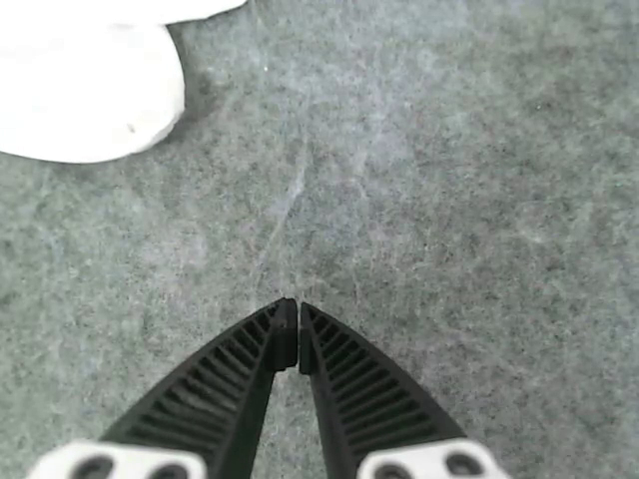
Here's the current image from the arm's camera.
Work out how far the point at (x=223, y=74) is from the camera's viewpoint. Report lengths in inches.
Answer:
It's 5.8 inches away.
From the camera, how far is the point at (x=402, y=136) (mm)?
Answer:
It's about 142 millimetres away.
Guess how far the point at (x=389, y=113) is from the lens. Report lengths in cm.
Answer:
14.3 centimetres.
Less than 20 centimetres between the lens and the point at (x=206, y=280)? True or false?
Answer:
true
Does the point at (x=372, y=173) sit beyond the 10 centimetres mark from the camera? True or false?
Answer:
true
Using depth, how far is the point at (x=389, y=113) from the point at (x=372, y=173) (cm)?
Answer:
Roughly 2.0 centimetres in a straight line.
